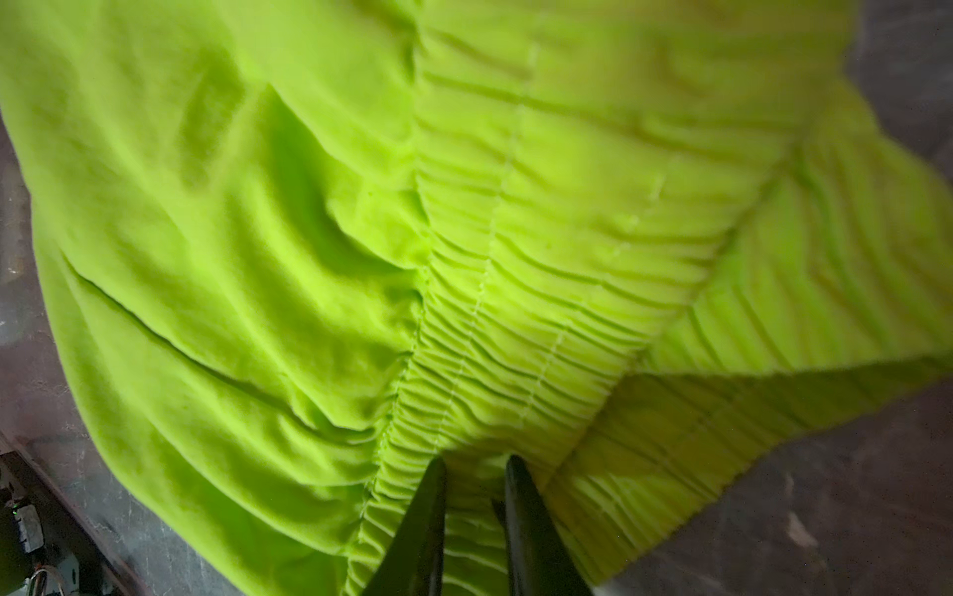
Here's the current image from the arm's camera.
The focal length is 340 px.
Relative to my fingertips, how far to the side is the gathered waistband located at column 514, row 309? It's 1.1cm right.
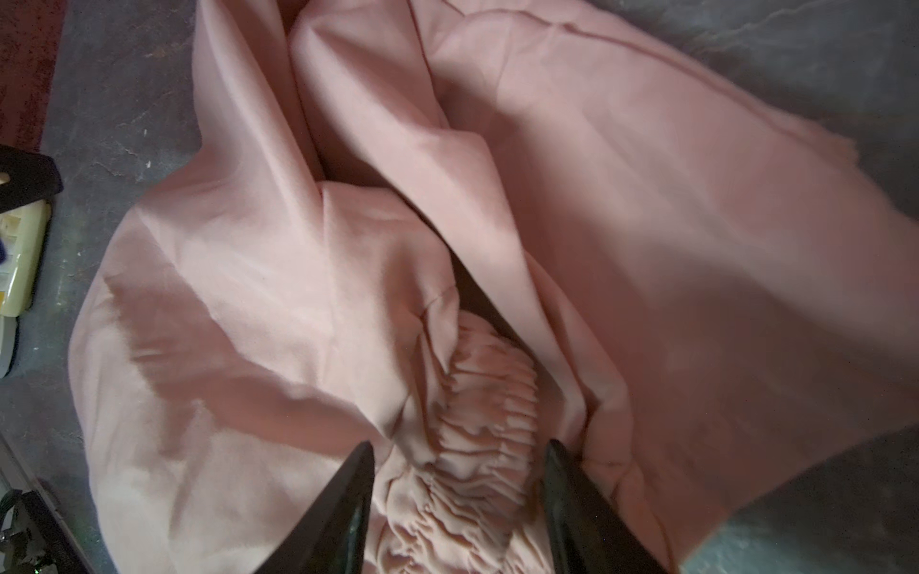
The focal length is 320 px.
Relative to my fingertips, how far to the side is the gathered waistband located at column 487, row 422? It's 1.1cm right.
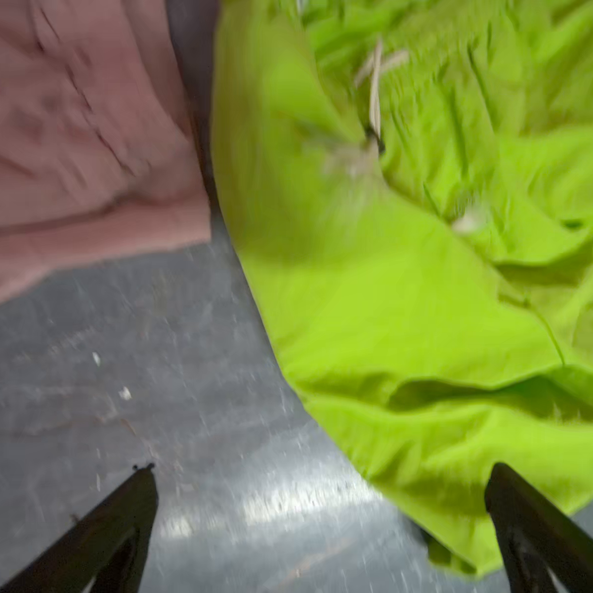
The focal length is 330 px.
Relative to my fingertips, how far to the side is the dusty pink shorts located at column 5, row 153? It's 16.1cm left.
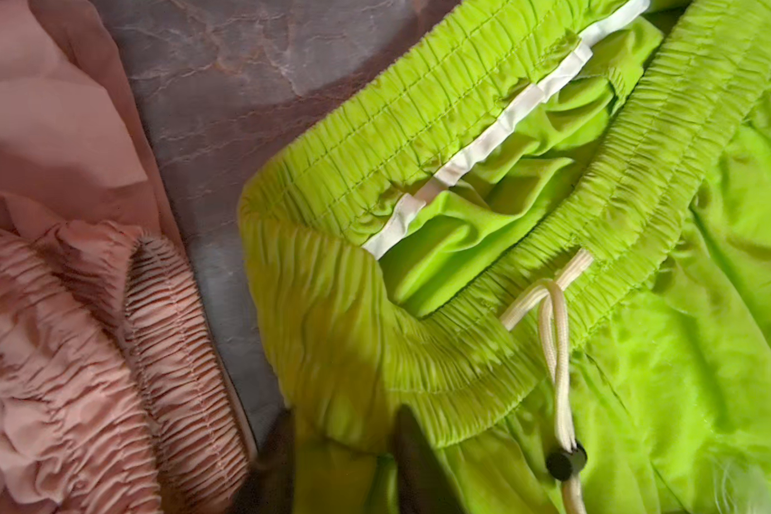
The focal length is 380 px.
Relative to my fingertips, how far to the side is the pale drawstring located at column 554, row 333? It's 8.7cm right.
